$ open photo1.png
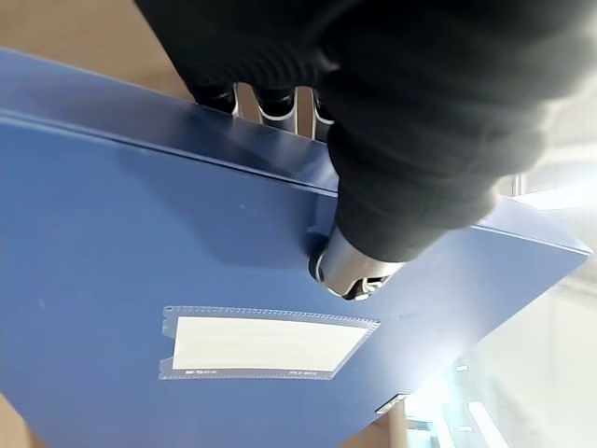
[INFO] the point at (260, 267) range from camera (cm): 11.3
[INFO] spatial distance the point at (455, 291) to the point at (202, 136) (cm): 13.1
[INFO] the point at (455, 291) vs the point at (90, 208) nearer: point at (90, 208)
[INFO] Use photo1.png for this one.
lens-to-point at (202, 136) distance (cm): 9.3
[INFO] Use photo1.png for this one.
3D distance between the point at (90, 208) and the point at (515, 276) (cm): 17.7
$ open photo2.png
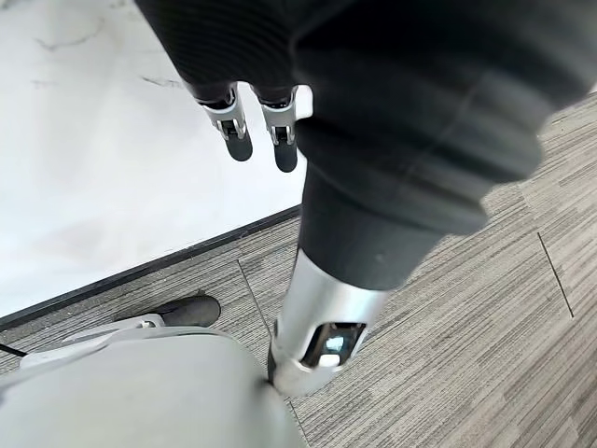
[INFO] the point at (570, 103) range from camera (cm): 5.0
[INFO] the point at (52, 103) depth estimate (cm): 16.7
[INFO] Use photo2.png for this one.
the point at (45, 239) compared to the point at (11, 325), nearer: point at (45, 239)
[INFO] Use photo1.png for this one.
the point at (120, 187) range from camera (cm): 8.4
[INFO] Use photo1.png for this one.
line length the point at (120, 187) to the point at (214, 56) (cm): 4.6
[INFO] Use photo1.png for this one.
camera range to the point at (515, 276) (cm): 14.2
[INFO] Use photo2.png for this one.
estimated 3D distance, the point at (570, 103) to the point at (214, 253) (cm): 56.9
